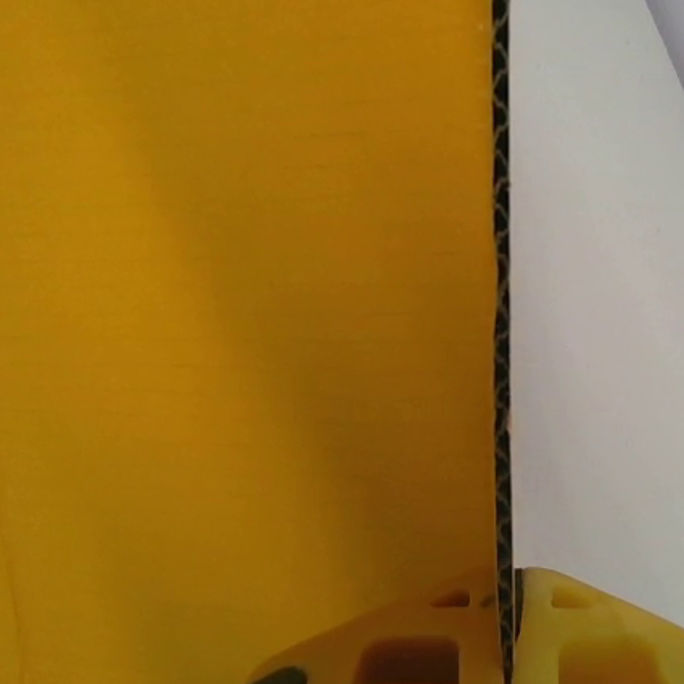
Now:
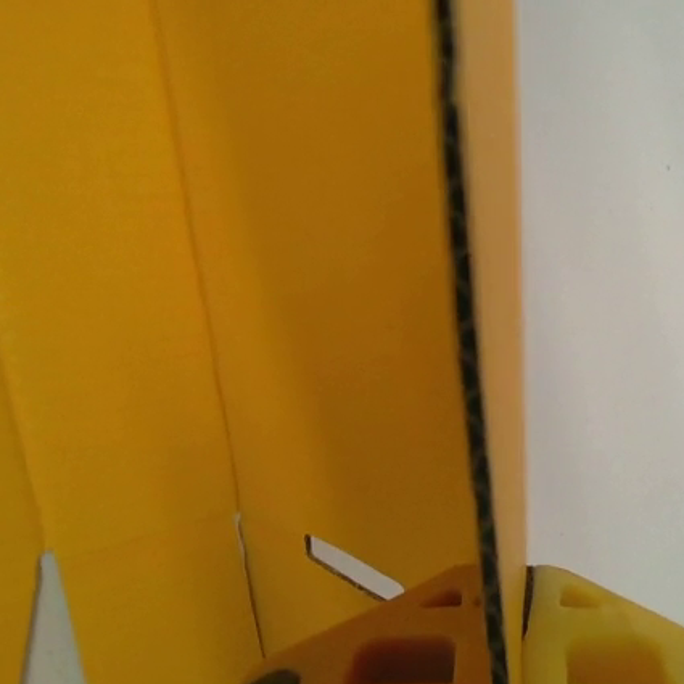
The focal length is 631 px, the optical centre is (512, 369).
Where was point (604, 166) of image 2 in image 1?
[601, 238]
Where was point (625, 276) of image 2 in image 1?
[636, 321]
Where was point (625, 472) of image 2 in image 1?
[668, 483]
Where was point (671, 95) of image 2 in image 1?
[646, 171]
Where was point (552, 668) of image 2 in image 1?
on the gripper
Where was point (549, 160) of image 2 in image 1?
[557, 242]
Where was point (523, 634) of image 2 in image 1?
on the gripper
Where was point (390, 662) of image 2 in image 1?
on the gripper
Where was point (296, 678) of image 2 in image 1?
on the gripper
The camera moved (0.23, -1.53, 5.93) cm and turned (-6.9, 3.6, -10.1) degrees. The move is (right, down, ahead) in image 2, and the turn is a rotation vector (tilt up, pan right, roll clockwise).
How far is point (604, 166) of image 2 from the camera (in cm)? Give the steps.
Same point in image 1: (601, 238)
Lens distortion: small
Without the rotation = (601, 238) rotated by (6.9, -3.6, 10.1) degrees = (592, 173)
Shift in x = 592 - 604 = -12 px
Pixels from centre = 592 - 512 = 80 px
Depth = (focal length * move right - pixels from centre * move ahead) / shift = (631 * 0.23 - 80 * 5.93) / (-12) = (145.13 - 474.4) / (-12) = -329.27 / (-12) = 27.4 cm
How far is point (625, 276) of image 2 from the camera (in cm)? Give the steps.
Same point in image 1: (636, 321)
Lens distortion: small
Without the rotation = (636, 321) rotated by (6.9, -3.6, 10.1) degrees = (610, 264)
Shift in x = 610 - 625 = -15 px
Pixels from centre = 610 - 512 = 98 px
Depth = (focal length * move right - pixels from centre * move ahead) / shift = (631 * 0.23 - 98 * 5.93) / (-15) = (145.13 - 581.14) / (-15) = -436.01 / (-15) = 29.1 cm
